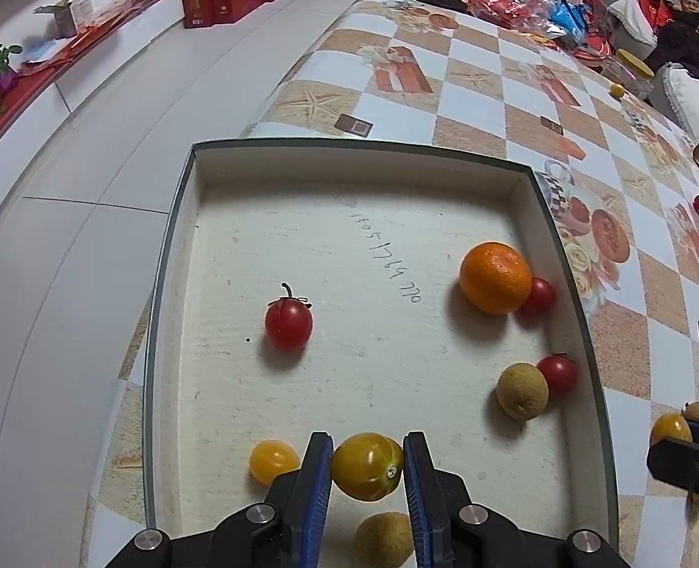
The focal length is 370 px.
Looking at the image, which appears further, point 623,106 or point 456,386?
point 623,106

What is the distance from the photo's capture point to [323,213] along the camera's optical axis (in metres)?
0.213

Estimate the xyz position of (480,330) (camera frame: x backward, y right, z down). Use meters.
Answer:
(-0.191, 0.070, 0.024)

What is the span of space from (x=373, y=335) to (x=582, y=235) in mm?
187

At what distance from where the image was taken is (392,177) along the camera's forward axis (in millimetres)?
224

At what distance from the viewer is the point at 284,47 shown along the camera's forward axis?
136.9 cm

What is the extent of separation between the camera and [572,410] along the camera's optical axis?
16.7 centimetres

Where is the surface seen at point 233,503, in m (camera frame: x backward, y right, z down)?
(-0.138, -0.053, 0.095)

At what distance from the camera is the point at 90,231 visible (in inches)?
34.19

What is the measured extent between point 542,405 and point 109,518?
0.730 ft

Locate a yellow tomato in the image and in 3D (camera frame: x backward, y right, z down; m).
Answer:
[366, 466], at (-0.101, 0.005, 0.054)

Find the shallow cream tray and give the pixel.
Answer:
[358, 146]

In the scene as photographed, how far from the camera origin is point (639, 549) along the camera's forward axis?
0.135 metres

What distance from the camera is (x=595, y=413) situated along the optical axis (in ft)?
0.491

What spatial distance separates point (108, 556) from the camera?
4.64 inches

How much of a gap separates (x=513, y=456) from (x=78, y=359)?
0.920 metres

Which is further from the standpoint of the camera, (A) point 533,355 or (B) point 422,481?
(A) point 533,355

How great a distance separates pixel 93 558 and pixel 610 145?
1.790 ft

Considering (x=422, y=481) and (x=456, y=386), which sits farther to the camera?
(x=456, y=386)
